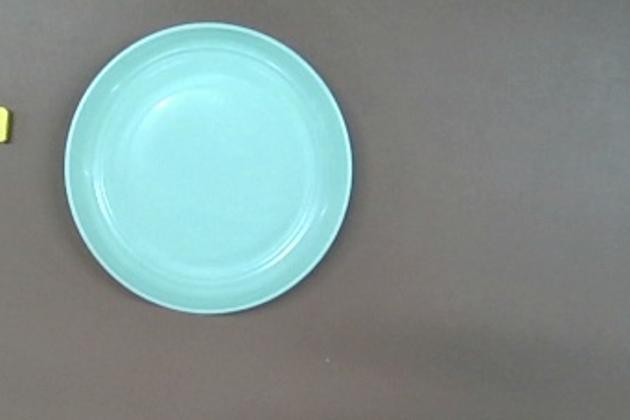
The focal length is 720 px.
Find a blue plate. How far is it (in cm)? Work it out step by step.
Location: (209, 146)
Endpoints: (208, 24), (208, 312)
Span in the image = 312 - 24 = 288 px
Real span: about 19.9 cm
Distance = focal length * real span / span in the image = 720 * 19.9 / 288 = 49.7 cm
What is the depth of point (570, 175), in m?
0.52
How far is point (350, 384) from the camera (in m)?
0.56
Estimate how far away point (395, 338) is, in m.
0.55
